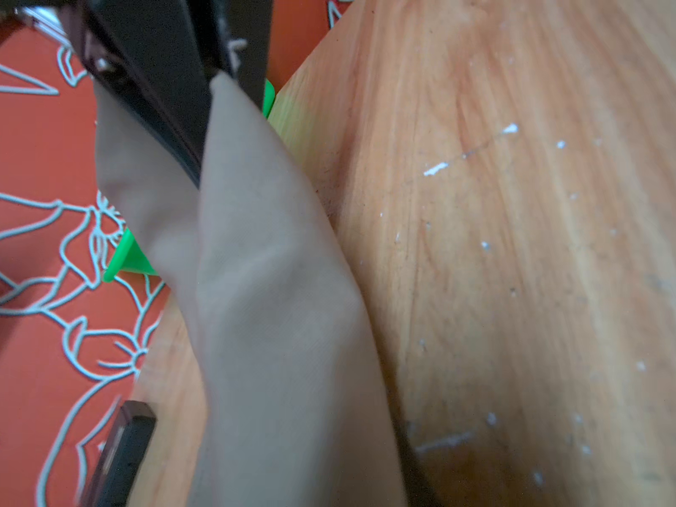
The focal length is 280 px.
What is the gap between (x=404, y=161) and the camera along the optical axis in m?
0.155

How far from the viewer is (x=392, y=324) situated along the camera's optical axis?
0.123 m

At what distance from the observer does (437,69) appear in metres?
0.163

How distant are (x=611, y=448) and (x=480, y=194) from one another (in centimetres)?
8.0

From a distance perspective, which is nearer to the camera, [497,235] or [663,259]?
[663,259]

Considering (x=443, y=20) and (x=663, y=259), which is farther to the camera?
(x=443, y=20)

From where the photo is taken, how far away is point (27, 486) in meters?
0.381

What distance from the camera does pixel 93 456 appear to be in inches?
16.77

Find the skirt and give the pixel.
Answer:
(270, 307)

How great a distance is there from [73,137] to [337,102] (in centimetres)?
51.3

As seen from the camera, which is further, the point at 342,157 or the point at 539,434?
the point at 342,157

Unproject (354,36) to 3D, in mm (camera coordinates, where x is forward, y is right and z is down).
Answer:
(283, 17, -206)

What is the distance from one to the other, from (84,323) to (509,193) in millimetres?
589

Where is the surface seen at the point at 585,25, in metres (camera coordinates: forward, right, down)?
(0.105, 0.094, -0.081)

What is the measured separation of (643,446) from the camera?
6.2 cm

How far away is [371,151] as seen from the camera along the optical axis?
18.4 cm

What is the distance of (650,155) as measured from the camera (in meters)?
0.078

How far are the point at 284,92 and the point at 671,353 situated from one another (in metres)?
0.450
